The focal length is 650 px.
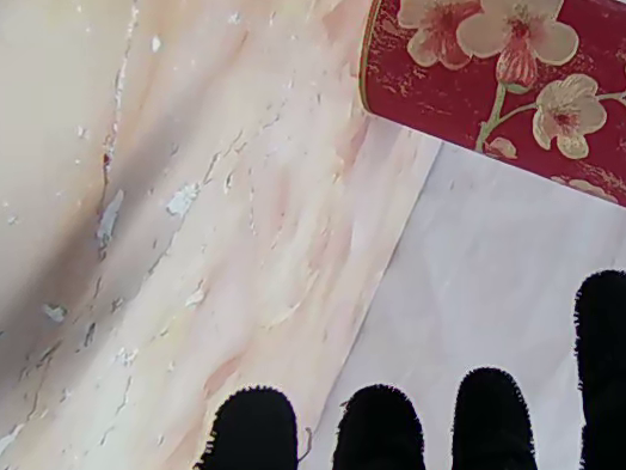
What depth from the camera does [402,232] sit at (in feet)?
2.02

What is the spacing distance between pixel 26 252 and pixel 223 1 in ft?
0.32

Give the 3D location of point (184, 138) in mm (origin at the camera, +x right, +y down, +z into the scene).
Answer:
(-38, -30, 224)

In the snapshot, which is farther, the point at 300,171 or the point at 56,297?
the point at 300,171

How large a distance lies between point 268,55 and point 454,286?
0.37 meters

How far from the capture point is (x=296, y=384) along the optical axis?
0.45 metres

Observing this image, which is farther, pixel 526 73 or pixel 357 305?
pixel 357 305

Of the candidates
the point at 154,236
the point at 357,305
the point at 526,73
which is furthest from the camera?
the point at 357,305

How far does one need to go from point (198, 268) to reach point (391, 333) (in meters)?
0.34

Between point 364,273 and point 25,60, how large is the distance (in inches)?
15.35

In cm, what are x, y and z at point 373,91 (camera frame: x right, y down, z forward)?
(3.3, -7.5, 34.9)

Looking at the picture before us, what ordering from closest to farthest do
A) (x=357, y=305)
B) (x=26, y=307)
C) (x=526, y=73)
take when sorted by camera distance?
(x=26, y=307)
(x=526, y=73)
(x=357, y=305)

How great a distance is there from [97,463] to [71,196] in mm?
100

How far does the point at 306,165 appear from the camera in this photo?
13.04 inches

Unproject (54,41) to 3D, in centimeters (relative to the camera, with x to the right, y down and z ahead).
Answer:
(-5.4, -4.2, 16.4)

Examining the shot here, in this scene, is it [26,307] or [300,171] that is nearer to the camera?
[26,307]

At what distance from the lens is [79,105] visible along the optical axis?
0.583 feet

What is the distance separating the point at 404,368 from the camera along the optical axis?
0.55 metres

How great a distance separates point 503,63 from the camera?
30.8cm

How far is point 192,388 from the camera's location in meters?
0.29

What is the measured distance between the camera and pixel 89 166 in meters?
0.19

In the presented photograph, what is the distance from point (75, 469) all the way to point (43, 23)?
13.6 centimetres

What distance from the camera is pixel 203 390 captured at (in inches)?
11.77
